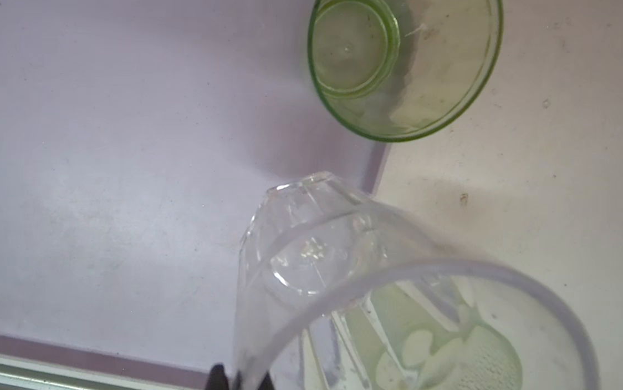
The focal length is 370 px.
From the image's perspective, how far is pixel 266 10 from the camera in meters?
0.20

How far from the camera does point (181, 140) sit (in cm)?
21.6

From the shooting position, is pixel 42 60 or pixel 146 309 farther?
pixel 146 309

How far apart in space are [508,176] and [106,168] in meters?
0.26

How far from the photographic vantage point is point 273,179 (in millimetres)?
236

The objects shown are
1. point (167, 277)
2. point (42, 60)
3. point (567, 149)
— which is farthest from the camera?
point (567, 149)

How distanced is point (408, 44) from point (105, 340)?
0.27 m

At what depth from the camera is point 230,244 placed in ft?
0.80

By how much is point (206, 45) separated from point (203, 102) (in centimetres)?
3.1

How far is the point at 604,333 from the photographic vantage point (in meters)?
0.33

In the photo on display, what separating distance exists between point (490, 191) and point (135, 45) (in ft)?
0.78

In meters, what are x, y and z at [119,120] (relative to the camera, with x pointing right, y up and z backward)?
(-0.116, 0.042, -0.205)

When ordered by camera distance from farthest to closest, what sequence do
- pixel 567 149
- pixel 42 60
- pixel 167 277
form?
pixel 567 149 → pixel 167 277 → pixel 42 60

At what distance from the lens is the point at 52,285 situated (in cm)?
22.7

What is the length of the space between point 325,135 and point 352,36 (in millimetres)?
55

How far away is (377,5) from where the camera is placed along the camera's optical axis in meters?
0.21

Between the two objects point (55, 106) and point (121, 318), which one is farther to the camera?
point (121, 318)

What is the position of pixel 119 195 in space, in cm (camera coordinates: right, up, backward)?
(-12.2, 0.0, -21.8)

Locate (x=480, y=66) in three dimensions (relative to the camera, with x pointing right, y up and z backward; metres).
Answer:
(0.064, 0.048, -0.162)

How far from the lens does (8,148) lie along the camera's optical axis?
19.5cm

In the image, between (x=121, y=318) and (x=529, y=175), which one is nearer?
(x=121, y=318)

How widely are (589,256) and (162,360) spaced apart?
303 millimetres

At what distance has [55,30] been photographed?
0.18 meters
